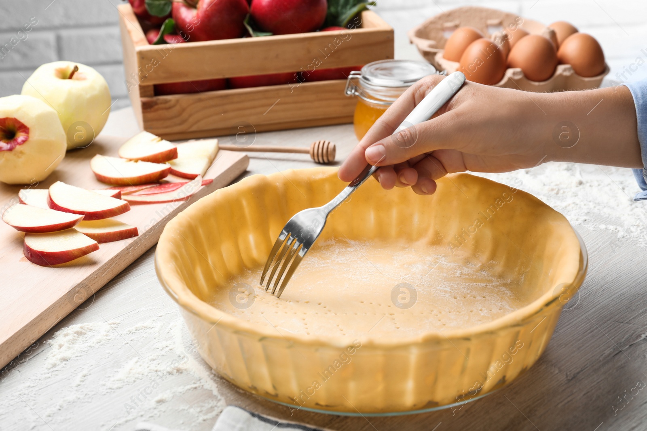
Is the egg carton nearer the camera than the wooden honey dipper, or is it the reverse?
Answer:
wooden honey dipper
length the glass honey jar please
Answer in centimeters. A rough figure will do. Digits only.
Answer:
9
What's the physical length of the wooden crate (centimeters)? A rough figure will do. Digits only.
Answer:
27
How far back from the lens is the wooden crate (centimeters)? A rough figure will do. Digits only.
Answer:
79
